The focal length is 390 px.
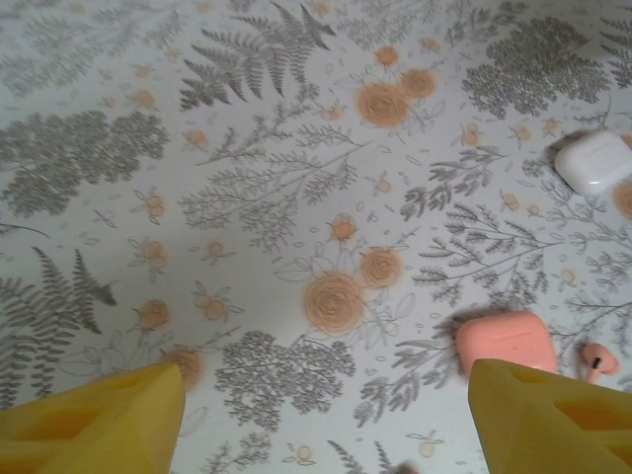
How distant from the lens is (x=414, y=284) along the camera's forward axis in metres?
0.267

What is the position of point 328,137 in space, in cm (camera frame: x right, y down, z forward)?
(0.7, -8.0, 30.7)

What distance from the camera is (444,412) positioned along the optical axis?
0.238 metres

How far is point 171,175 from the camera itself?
0.285 metres

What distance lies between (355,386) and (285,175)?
0.157 m

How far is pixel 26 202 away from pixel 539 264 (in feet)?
1.217

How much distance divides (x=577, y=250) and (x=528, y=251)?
0.127ft

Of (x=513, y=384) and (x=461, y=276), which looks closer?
(x=513, y=384)

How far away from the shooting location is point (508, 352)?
0.234 metres

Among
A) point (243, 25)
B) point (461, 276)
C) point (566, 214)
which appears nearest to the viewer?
point (461, 276)

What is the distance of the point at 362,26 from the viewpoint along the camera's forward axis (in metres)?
0.356

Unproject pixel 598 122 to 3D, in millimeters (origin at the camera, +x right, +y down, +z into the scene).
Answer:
(245, -101, 334)

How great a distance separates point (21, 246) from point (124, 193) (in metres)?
0.074

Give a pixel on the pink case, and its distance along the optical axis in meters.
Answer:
[505, 342], 0.235 meters

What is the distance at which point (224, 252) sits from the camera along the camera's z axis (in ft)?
0.872

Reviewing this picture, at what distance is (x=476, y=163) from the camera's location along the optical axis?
30.8 cm

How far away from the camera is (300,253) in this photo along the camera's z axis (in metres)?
0.270

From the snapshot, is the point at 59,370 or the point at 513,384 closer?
the point at 513,384
